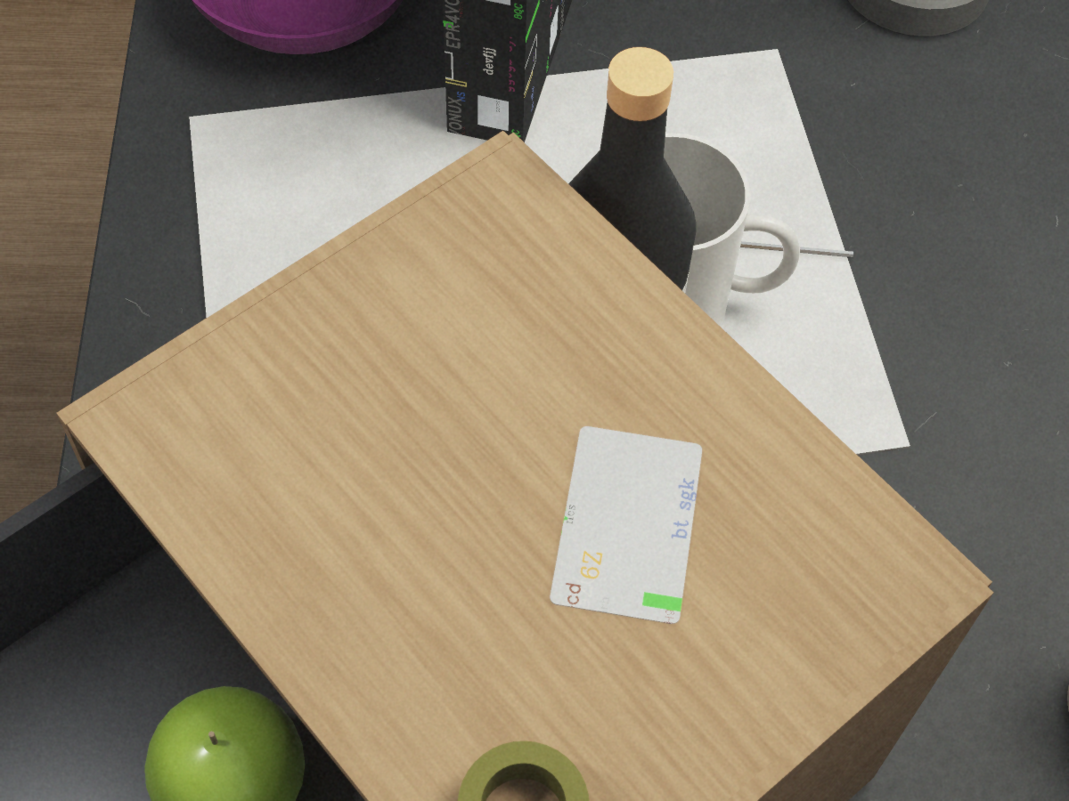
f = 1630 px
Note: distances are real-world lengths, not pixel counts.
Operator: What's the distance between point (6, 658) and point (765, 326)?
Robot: approx. 50.9 centimeters
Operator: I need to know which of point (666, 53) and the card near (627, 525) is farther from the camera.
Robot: point (666, 53)
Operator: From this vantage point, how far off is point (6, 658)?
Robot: approx. 77.6 centimeters
